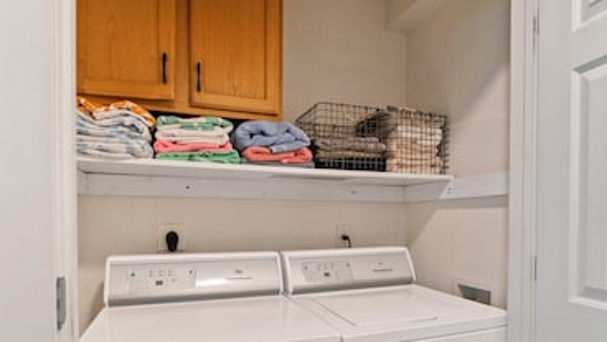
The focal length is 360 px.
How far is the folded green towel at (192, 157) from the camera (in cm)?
143.6
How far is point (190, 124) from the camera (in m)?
1.440
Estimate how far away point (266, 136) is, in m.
1.530
